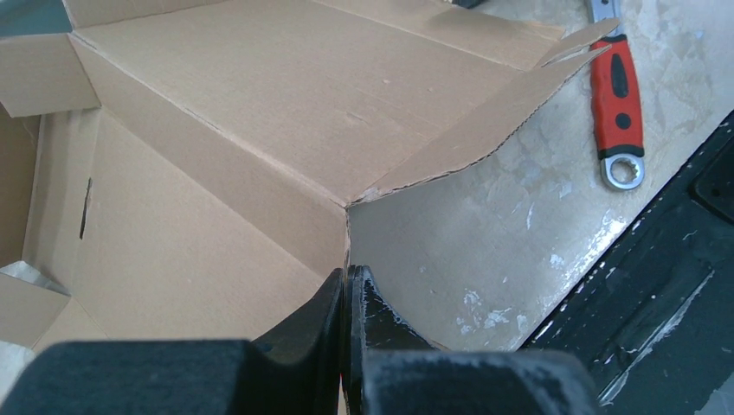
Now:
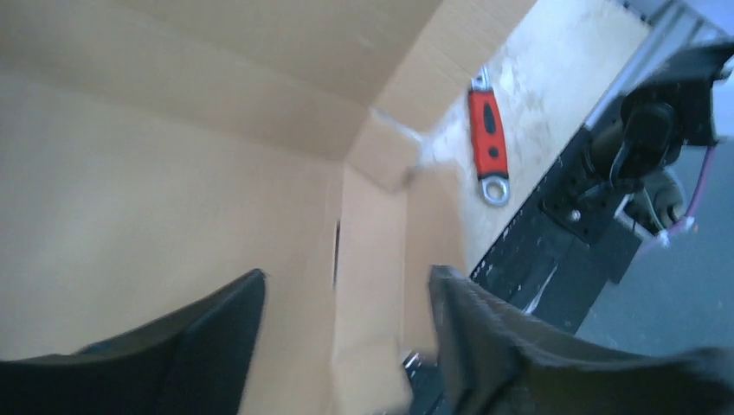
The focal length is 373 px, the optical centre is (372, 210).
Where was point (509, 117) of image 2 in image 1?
[648, 71]
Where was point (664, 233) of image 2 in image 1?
out of view
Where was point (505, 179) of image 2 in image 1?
[639, 156]
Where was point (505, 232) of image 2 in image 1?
[634, 225]
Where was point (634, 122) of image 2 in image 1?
moved
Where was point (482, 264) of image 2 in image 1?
[600, 265]
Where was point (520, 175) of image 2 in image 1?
[662, 148]
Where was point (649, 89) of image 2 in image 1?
moved
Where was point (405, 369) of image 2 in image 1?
hidden
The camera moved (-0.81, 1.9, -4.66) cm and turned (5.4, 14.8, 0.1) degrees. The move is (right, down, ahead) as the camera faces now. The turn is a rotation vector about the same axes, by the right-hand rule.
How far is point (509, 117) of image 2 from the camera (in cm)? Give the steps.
Same point in image 1: (648, 71)
Lens distortion: small
Corrected for the turn = (648, 71) rotated by (-5.4, -14.8, -0.1) degrees = (515, 125)
Shift in y = 125 - 117 = 8 px, too small to triangulate
Depth by eye ≈ 42.9 cm
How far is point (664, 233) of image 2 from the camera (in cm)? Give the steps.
Same point in image 1: out of view, so can't triangulate
Depth by eye ≈ 40.4 cm
